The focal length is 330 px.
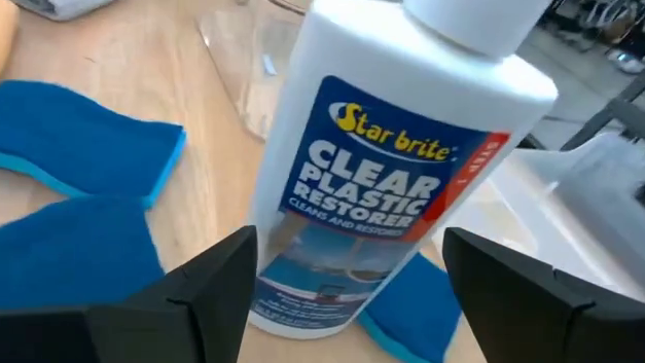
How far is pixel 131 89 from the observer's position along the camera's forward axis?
26.5cm

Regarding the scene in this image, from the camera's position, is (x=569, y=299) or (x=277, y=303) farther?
(x=277, y=303)

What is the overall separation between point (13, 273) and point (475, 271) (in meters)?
0.188

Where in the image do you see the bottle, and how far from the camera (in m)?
(389,192), 0.097 m

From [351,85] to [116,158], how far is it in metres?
0.173

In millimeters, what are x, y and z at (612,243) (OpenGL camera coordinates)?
(255, -54, -289)

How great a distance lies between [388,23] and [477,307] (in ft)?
0.253

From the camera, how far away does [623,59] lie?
14.253ft

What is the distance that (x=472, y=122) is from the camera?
0.082 m

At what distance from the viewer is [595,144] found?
0.977ft

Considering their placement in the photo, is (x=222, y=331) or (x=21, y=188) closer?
(x=222, y=331)

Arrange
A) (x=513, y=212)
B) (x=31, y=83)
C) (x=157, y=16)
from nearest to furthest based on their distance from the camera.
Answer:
(x=31, y=83) < (x=513, y=212) < (x=157, y=16)

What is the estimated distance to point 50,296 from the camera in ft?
0.481

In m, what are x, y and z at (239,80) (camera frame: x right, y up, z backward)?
(-0.081, 0.098, -0.322)

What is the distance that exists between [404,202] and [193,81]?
26.3 cm

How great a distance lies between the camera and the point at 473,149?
0.088 meters

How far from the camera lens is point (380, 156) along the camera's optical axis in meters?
0.090

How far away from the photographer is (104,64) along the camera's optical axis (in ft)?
0.904
